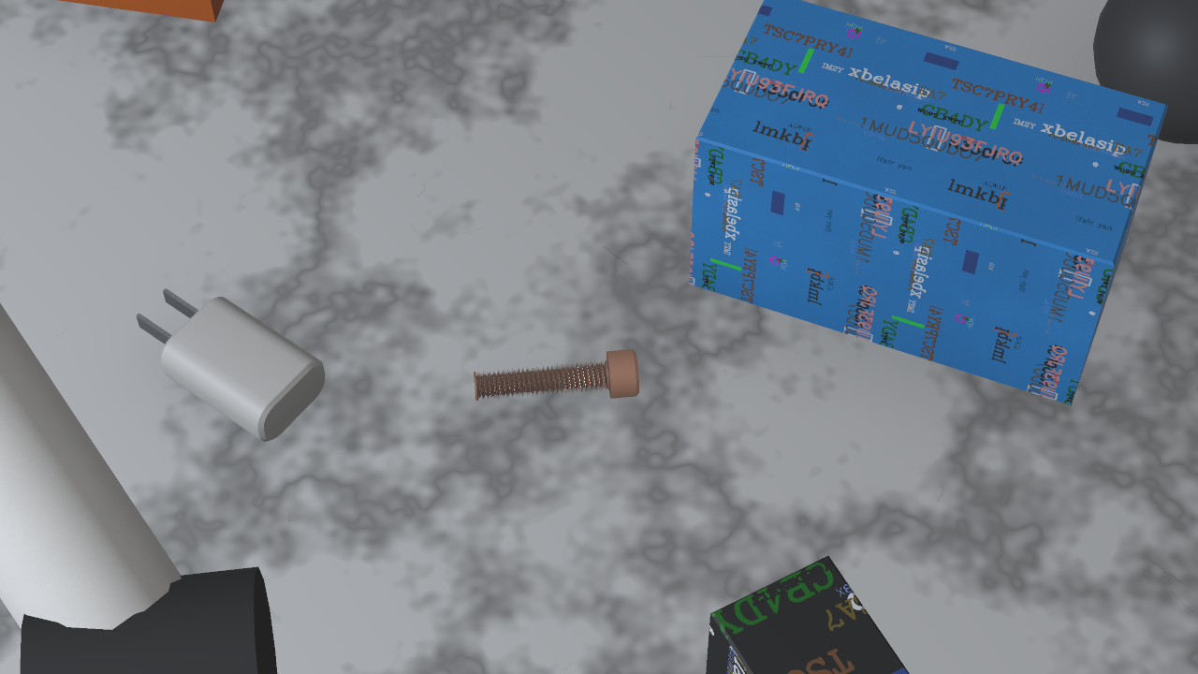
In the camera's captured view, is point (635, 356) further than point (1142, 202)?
No

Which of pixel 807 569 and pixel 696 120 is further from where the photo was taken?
pixel 696 120

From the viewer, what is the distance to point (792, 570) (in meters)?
0.693

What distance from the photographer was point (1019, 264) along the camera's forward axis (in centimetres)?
68.0

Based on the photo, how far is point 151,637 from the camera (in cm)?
53.8

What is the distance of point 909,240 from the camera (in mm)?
692

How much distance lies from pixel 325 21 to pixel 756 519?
262 millimetres

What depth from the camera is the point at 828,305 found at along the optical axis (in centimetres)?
73.5

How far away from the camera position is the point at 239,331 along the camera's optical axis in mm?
722

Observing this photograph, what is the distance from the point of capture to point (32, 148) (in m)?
0.792

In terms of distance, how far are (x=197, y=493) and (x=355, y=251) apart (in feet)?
0.349

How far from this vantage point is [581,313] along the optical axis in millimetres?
750

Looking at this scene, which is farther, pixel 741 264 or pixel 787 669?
pixel 741 264

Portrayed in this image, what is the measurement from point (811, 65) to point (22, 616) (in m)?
0.307

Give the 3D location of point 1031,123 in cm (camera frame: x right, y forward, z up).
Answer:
(13.5, 69.5, 6.7)

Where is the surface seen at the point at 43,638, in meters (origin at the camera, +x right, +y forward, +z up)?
(-0.134, 0.538, -0.073)

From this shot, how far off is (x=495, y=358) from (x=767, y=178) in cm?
11.3
